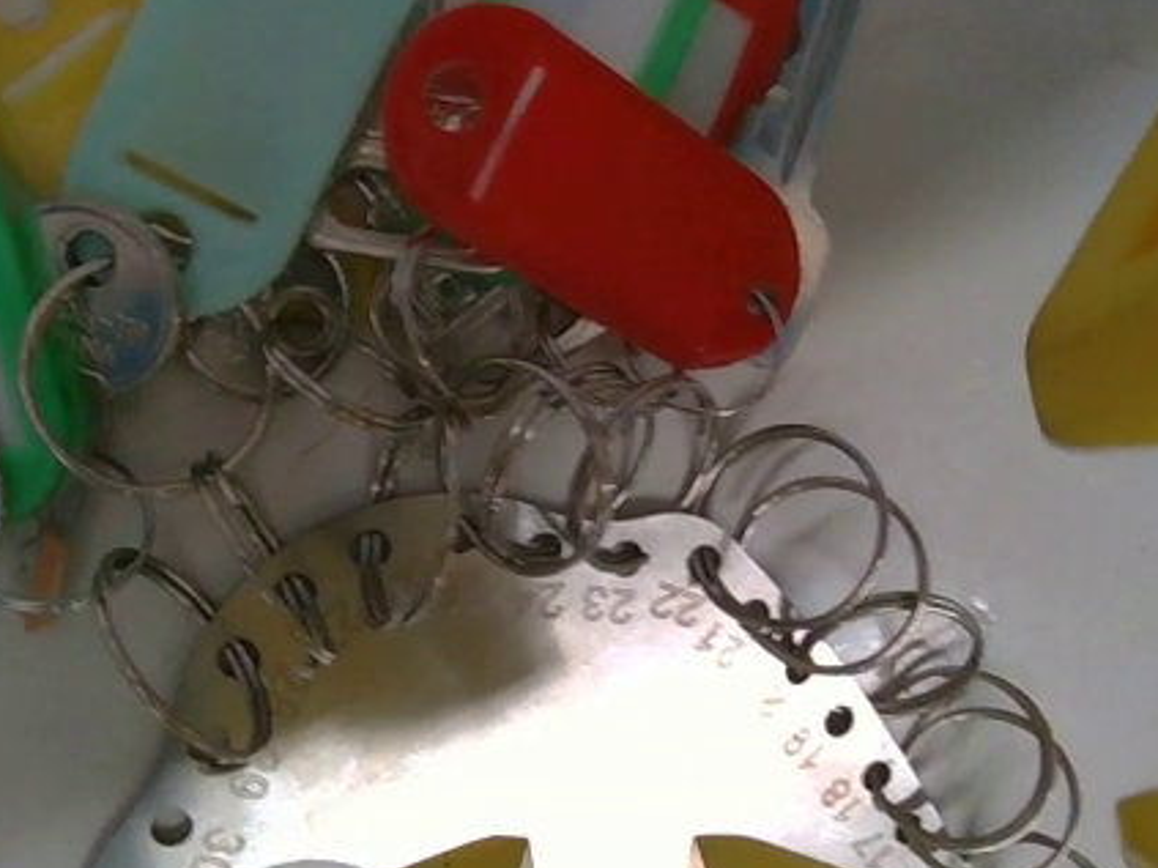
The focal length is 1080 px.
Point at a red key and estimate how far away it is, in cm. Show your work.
Position in the image: (524, 146)
Edges: (401, 57), (778, 330)
Apparent size = √((778 − 401)² + (330 − 57)²) = 465 px
Physical size ≈ 4.8 cm
Depth = focal length × physical size / apparent size = 1080 × 4.8 / 465 = 11.1 cm
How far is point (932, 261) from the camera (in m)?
0.13
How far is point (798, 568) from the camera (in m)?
0.13
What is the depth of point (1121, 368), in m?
0.08
